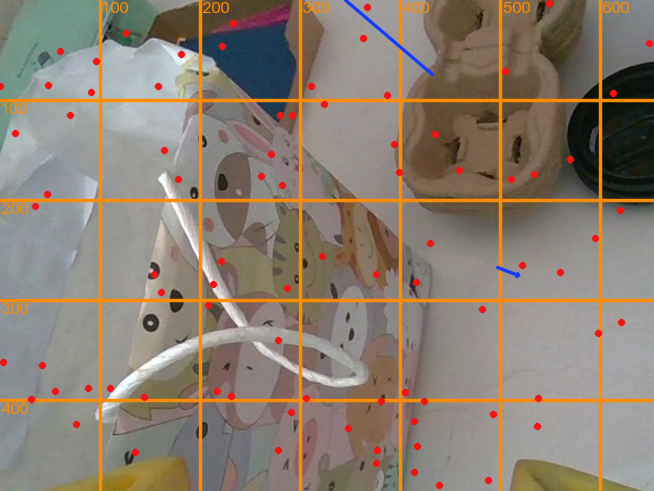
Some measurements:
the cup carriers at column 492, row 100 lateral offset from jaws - right 101 millimeters
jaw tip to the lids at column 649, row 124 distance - 354 millimeters
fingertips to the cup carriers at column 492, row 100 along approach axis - 325 millimeters
